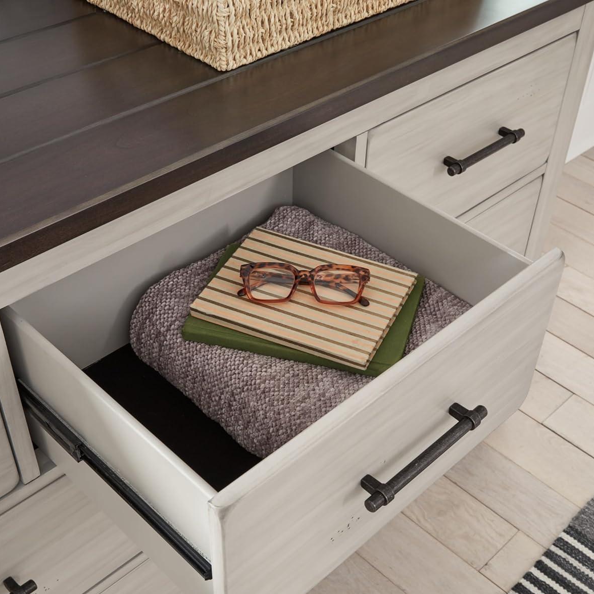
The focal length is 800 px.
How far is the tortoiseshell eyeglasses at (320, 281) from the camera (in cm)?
89.9
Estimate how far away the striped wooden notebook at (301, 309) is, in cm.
87.9
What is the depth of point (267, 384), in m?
0.85
